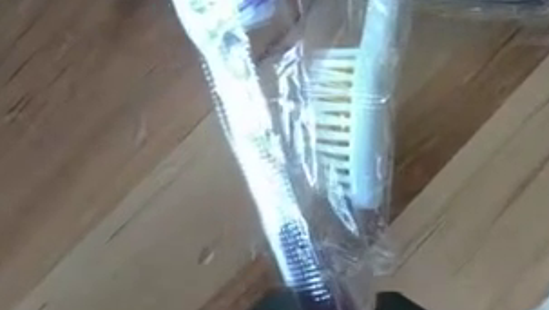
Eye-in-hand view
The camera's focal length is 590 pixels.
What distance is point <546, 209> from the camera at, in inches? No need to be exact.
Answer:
5 inches.
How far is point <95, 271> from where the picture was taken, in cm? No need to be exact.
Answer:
11 centimeters.
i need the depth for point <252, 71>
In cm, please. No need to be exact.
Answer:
10 centimeters.
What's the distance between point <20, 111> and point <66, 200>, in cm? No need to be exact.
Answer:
2 centimeters.
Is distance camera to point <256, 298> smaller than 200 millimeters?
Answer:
Yes.
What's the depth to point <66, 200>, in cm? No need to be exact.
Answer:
11 centimeters.
